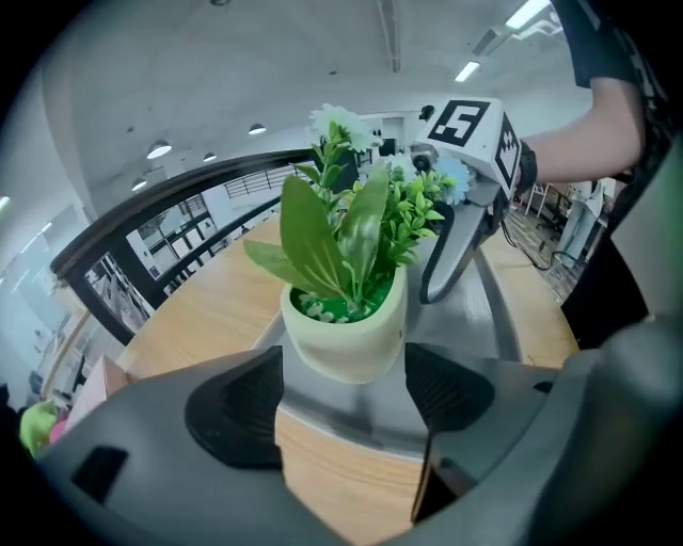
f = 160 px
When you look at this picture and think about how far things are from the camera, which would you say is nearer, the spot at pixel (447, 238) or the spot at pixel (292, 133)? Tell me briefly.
The spot at pixel (447, 238), I think.
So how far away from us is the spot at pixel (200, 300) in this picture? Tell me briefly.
Around 0.267 m.
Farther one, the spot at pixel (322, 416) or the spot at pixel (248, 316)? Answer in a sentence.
The farther one is the spot at pixel (248, 316).
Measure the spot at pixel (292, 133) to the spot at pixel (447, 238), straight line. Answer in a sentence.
My estimate is 6.765 m.
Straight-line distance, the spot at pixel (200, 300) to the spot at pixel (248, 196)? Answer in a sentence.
My estimate is 8.204 m.
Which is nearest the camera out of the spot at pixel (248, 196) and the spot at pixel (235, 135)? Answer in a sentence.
That would be the spot at pixel (235, 135).
